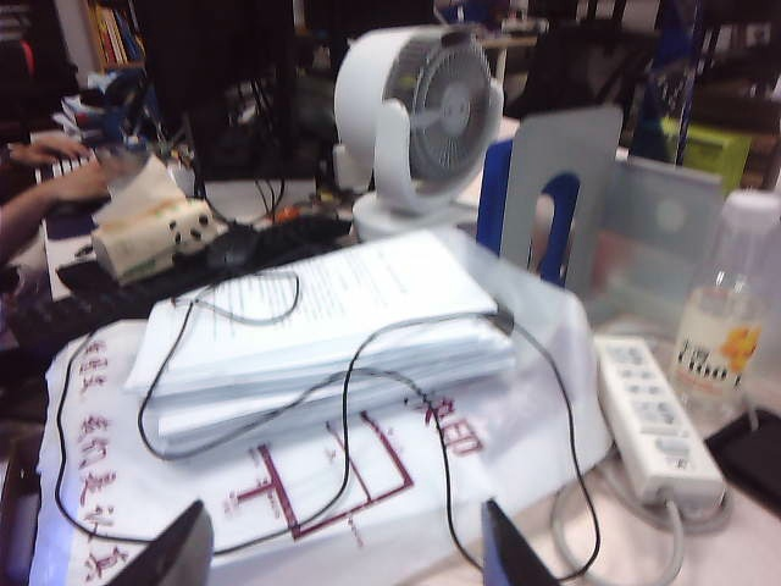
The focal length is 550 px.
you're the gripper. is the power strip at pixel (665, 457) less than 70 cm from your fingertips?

Yes.

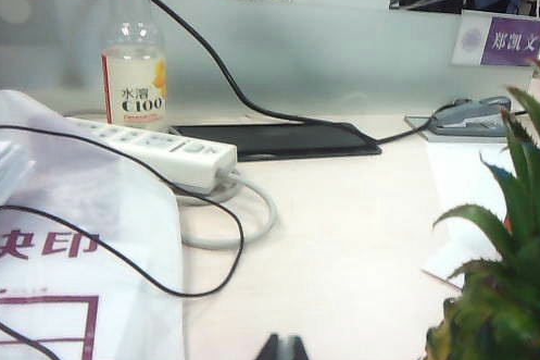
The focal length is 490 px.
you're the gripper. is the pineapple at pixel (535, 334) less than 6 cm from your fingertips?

No.

